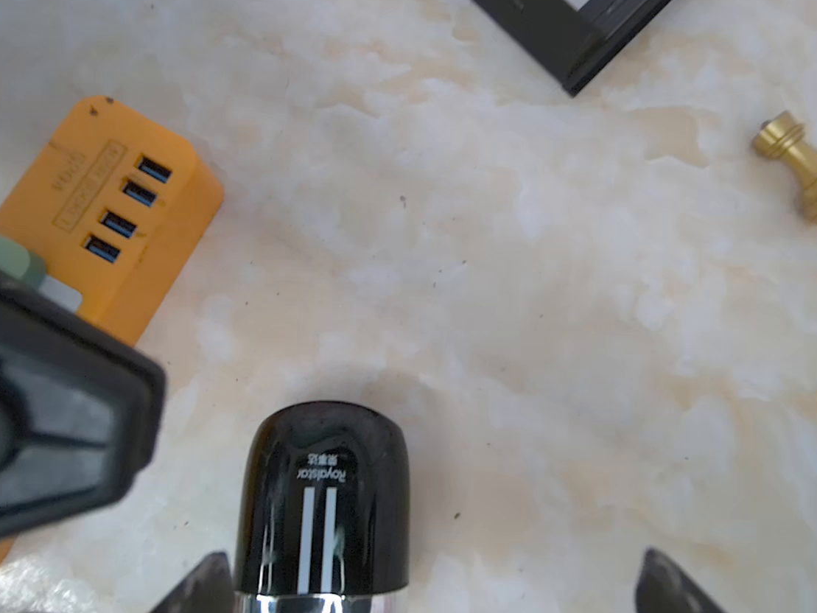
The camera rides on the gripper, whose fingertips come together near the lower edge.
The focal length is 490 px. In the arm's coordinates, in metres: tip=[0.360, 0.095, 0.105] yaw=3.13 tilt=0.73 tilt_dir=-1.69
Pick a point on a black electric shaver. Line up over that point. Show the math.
Black electric shaver: at (325, 516)
Where the gripper would land: (413, 519)
Offset right in the image ≈ -0.029 m
Offset up in the image ≈ 0.005 m
Image right, in the arm's axes = (cos(yaw), sin(yaw)) = (cos(3.13), sin(3.13)) = (-1.000, 0.012)
Image up, in the arm's axes = (-sin(yaw), cos(yaw)) = (-0.012, -1.000)
Move = offset right × image right + offset up × image up = -0.029 × (-1.000, 0.012) + 0.005 × (-0.012, -1.000) = (0.029, -0.005) m
Goal = tip + move = (0.360, 0.095) + (0.029, -0.005) = (0.389, 0.090) m
Length of the move = √(0.029² + (-0.005)²) = 0.029 m
Lined up before the move (within 0.02 m)? 0.029 ≥ 0.02, so no
